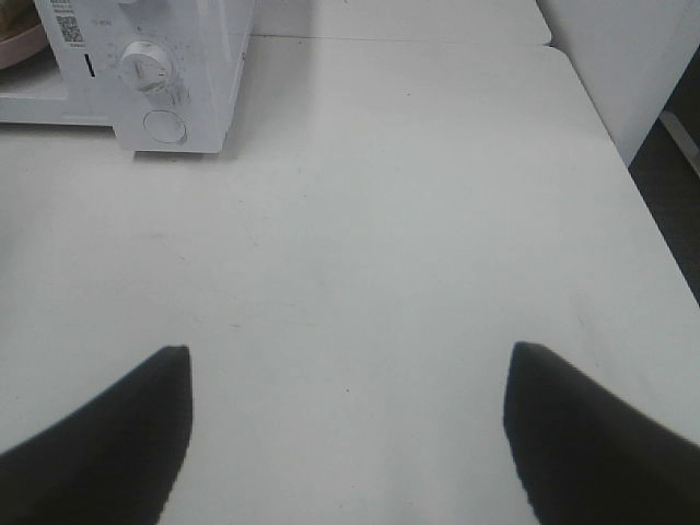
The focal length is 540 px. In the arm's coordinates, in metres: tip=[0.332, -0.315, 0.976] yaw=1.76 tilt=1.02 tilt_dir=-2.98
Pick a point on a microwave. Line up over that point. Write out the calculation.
Microwave: at (165, 77)
Where the gripper would land: below the picture
Error right in the picture ≈ -0.131 m
Error up in the picture ≈ 0.317 m
Picture right, in the arm's axes = (cos(yaw), sin(yaw)) = (cos(1.76), sin(1.76)) = (-0.188, 0.982)
Picture up, in the arm's axes = (-sin(yaw), cos(yaw)) = (-0.982, -0.188)
Move = error right × picture right + error up × picture up = -0.131 × (-0.188, 0.982) + 0.317 × (-0.982, -0.188) = (-0.287, -0.188) m
Target = tip + move = (0.332, -0.315) + (-0.287, -0.188) = (0.045, -0.503) m
Distance to move = √((-0.287)² + (-0.188)²) = 0.343 m
Lined up before moving (within 0.02 m)? 0.343 ≥ 0.02, so no
